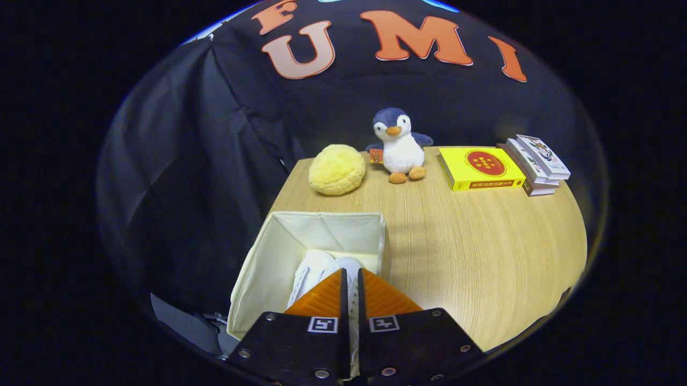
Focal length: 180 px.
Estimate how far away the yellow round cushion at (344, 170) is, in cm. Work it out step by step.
Actual size ≈ 15.4 cm
Endpoints: (308, 170), (366, 170)
Size in the image = 366 − 308 = 58 px
Distance from the camera = focal length × actual size / size in the image = 180 × 15.4 / 58 = 47.8 cm
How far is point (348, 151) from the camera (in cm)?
46.1
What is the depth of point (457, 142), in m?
0.587
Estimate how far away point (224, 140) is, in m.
0.646
